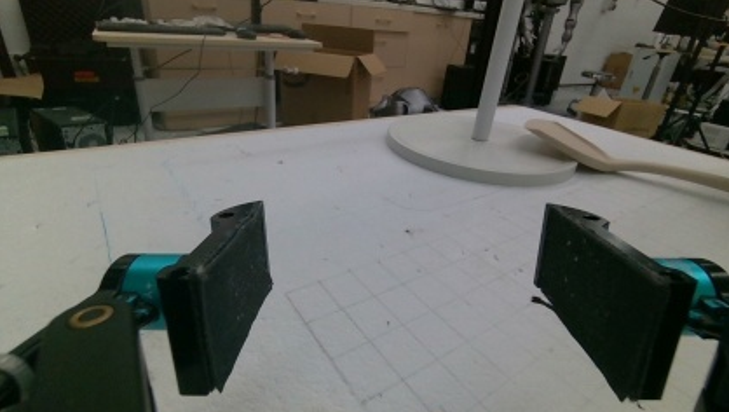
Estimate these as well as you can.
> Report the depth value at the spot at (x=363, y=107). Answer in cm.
250.9 centimeters
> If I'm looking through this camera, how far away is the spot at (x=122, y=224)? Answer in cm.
24.3 centimeters
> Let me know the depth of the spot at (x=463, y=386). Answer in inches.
6.1 inches
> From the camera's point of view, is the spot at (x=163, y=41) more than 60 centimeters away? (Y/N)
Y
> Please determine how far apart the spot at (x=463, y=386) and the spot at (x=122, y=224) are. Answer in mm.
224 millimeters
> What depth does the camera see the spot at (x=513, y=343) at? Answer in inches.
7.0 inches
